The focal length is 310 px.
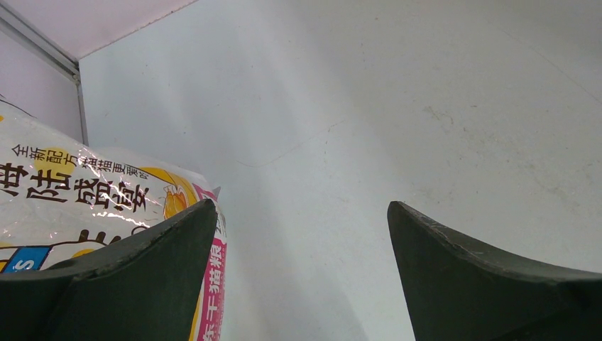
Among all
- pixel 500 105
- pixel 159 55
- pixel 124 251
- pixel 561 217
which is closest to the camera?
pixel 124 251

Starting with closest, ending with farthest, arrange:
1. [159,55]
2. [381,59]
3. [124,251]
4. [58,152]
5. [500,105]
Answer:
[124,251], [58,152], [500,105], [381,59], [159,55]

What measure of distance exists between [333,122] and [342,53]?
0.407 ft

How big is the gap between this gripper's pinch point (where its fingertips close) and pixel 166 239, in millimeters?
66

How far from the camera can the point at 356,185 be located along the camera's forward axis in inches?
15.51

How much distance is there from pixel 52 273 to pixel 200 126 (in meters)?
0.44

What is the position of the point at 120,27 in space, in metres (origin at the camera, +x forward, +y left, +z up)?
(0.602, 0.364, 0.286)

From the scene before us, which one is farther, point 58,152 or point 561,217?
point 561,217

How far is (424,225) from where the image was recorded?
4.25 inches

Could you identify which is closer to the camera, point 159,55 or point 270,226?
point 270,226

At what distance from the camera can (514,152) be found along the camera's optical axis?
14.55 inches

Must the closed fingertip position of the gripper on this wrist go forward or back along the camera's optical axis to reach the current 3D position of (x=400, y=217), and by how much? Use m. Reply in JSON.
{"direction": "back", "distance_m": 0.018}

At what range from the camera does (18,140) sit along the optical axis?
22.0cm

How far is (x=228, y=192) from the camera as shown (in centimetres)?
42.7

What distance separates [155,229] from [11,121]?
20.5 centimetres

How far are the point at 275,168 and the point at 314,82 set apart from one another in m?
0.15

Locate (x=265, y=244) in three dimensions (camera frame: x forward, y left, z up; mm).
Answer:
(389, 48, -94)

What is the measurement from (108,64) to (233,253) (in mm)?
465

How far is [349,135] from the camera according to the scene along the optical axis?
16.63 inches

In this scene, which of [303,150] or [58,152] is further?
[303,150]

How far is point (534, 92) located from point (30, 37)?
822 millimetres

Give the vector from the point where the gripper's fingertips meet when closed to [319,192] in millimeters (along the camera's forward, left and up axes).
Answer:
(251, -24, -11)

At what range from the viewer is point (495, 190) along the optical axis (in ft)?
1.17

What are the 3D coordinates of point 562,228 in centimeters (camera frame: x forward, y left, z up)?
(33.0, -28.3, -6.2)

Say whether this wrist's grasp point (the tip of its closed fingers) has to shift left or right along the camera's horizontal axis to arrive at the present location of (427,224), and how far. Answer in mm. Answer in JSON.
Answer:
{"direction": "right", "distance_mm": 47}

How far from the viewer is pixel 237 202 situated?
419mm

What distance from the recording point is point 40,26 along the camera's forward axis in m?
0.55
